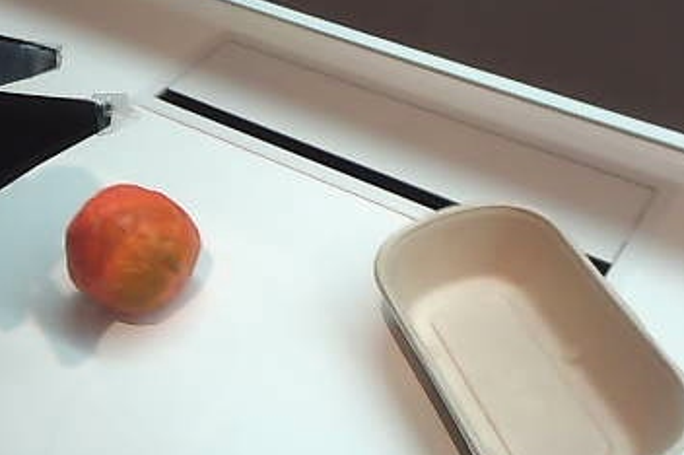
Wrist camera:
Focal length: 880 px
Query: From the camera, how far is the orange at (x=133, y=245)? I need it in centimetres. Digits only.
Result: 49.1
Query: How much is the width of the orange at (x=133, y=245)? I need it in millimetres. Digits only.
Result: 72
